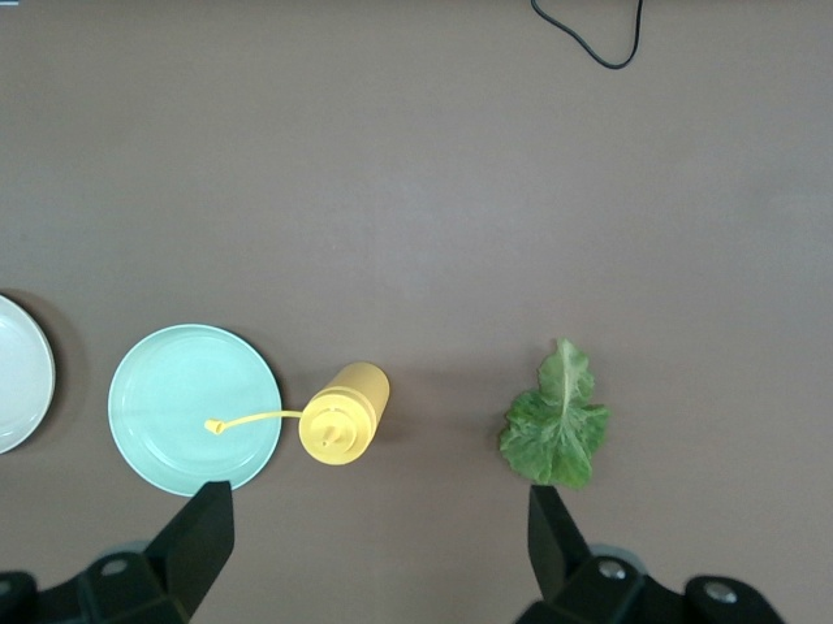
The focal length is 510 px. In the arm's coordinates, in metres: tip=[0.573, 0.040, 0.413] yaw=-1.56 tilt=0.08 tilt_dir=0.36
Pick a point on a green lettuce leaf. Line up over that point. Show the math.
Green lettuce leaf: pixel (551, 438)
Going straight down, the gripper lands at: (417, 352)
Offset right in the image ≈ 0.148 m
Offset up in the image ≈ -0.098 m
Image right, in the arm's axes = (cos(yaw), sin(yaw)) = (cos(-1.56), sin(-1.56)) = (0.011, -1.000)
Image up, in the arm's axes = (-sin(yaw), cos(yaw)) = (1.000, 0.011)
Move = offset right · image right + offset up · image up = 0.148 · (0.011, -1.000) + (-0.098) · (1.000, 0.011) = (-0.096, -0.149) m
New position = tip + move = (0.573, 0.040) + (-0.096, -0.149) = (0.477, -0.109) m
Length of the move = √((-0.096)² + (-0.149)²) = 0.177 m
Lined up before the move (within 0.02 m)? 0.177 ≥ 0.02, so no
